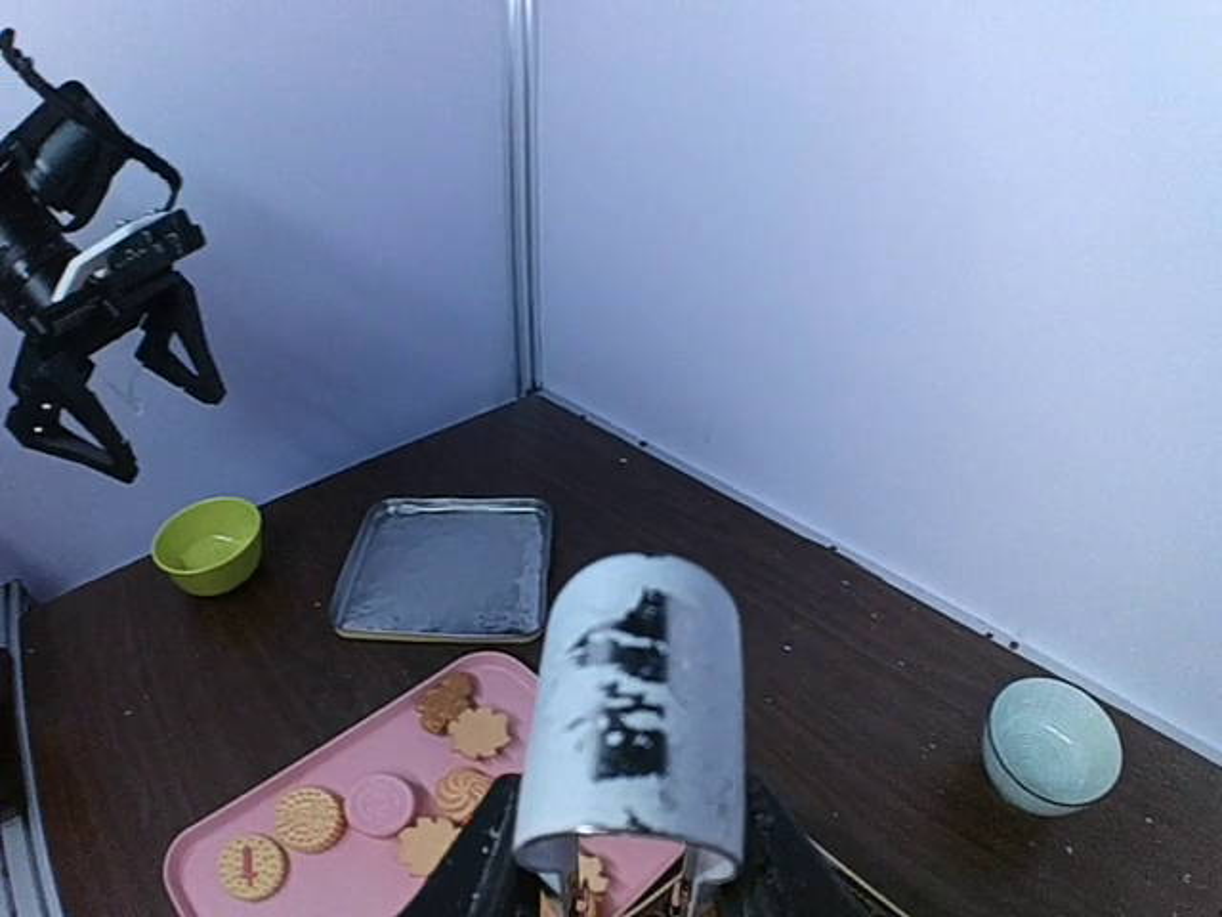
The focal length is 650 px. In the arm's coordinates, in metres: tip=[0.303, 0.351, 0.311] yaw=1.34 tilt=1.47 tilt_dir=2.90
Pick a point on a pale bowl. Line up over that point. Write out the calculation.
Pale bowl: at (1053, 746)
Spot straight below the gripper: below the picture
Gap right in the picture ≈ 0.319 m
Gap up in the picture ≈ 0.162 m
Picture right, in the arm's axes = (cos(yaw), sin(yaw)) = (cos(1.34), sin(1.34)) = (0.229, 0.973)
Picture up, in the arm's axes = (-sin(yaw), cos(yaw)) = (-0.973, 0.229)
Move = gap right * picture right + gap up * picture up = 0.319 * (0.229, 0.973) + 0.162 * (-0.973, 0.229) = (-0.085, 0.347) m
New position = tip + move = (0.303, 0.351) + (-0.085, 0.347) = (0.218, 0.698) m
Distance to move = sqrt((-0.085)^2 + 0.347^2) = 0.357 m
Lined up before the move (within 0.02 m)? 0.357 >= 0.02, so no
